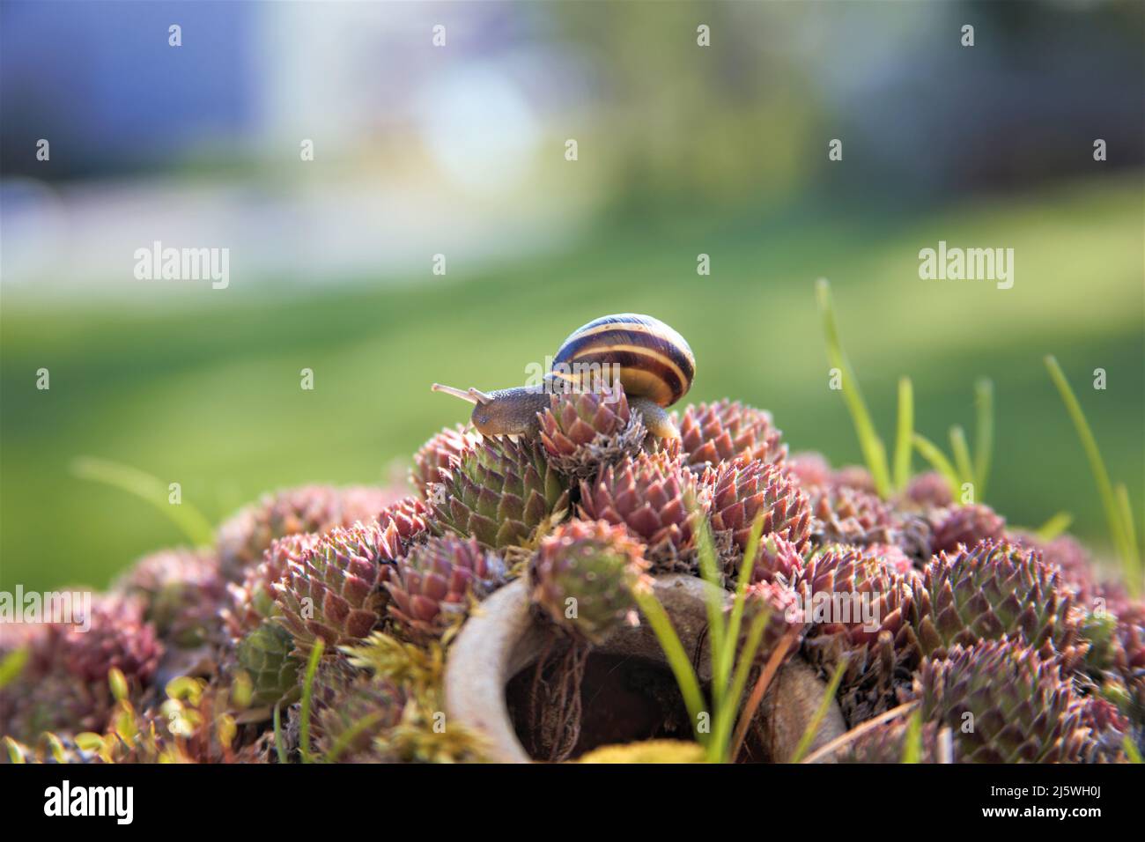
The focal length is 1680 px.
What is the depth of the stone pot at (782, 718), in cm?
20.4
